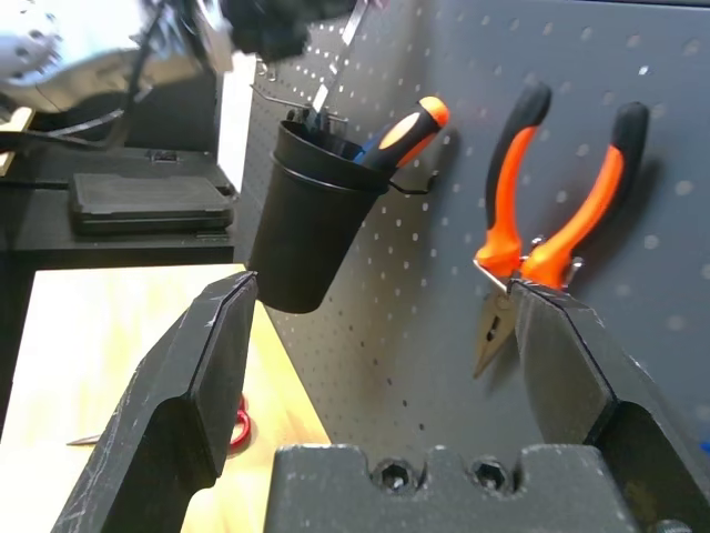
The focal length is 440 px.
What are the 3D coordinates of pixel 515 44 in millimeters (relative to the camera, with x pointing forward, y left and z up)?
(248, -95, 126)

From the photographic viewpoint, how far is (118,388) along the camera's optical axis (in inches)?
17.94

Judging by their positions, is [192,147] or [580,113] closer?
[580,113]

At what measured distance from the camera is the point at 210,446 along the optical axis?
86 millimetres

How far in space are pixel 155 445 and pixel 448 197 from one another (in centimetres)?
25.9

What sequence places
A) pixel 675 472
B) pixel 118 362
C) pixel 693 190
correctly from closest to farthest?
pixel 675 472, pixel 693 190, pixel 118 362

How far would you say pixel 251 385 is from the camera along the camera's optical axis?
19.91 inches

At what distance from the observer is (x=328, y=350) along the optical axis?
18.18 inches

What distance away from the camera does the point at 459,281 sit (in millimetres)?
292

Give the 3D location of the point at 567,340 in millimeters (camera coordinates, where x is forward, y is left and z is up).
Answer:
(93, -47, -16)

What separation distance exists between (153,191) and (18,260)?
12.24 inches

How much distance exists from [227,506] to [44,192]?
3.090 ft

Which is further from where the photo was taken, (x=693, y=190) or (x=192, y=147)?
(x=192, y=147)

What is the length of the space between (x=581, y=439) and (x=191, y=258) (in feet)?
3.182

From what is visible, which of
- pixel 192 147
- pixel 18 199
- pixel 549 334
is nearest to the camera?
pixel 549 334

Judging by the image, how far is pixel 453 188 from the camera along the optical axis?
0.296 m

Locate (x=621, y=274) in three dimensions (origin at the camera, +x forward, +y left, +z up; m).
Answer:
(0.200, -0.126, -0.005)

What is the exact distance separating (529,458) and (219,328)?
6.5 cm

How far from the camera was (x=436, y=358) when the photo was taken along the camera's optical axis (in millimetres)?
314

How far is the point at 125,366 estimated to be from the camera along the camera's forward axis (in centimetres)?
48.4

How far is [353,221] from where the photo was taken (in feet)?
0.955

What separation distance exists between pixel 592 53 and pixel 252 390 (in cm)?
44.3
